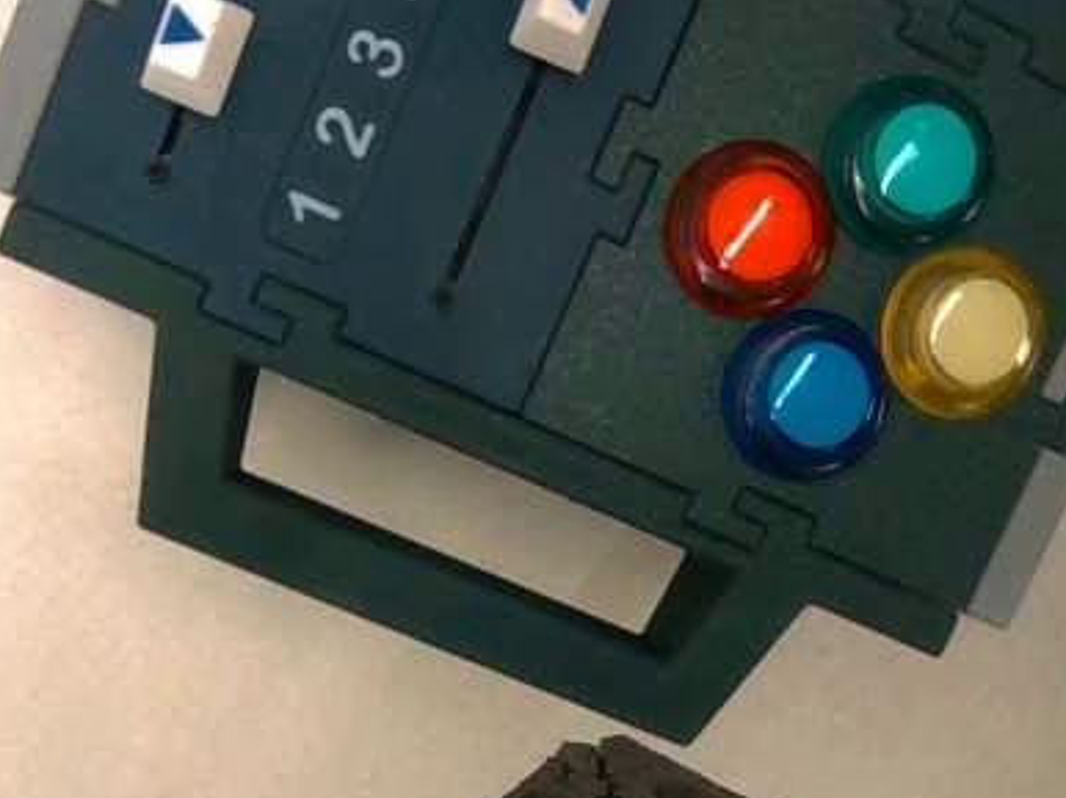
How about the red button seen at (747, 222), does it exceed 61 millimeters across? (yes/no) No
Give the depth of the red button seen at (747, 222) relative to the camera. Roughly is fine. 225 millimeters
